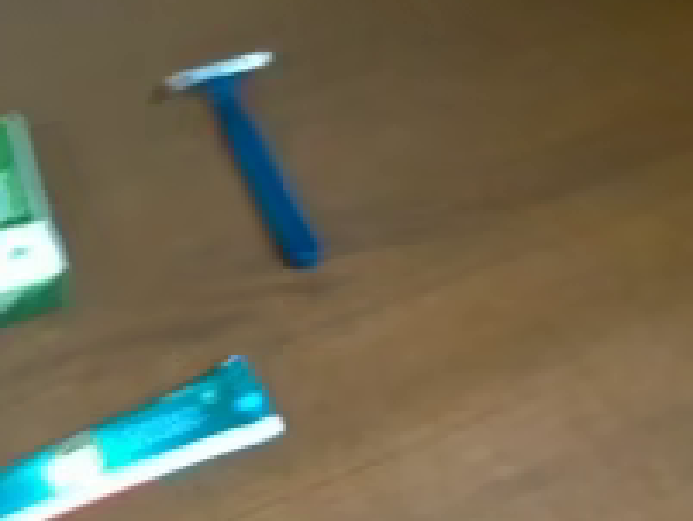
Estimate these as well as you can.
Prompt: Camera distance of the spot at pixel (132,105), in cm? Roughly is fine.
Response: 50

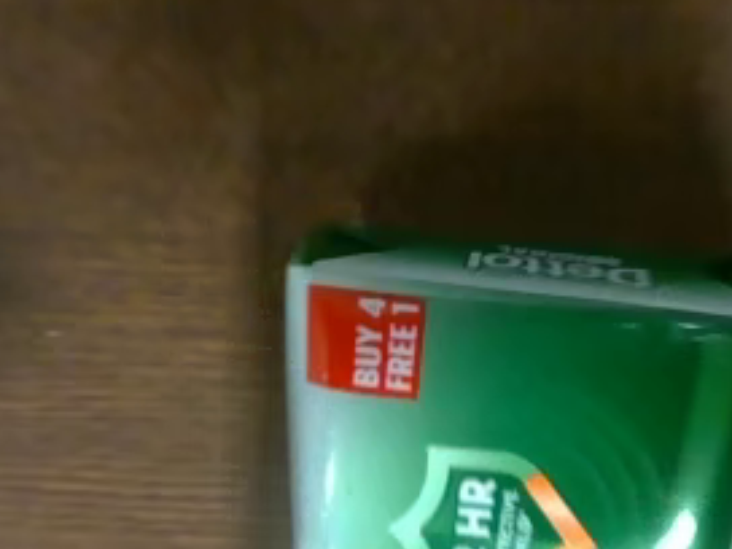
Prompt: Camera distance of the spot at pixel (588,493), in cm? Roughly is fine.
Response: 9

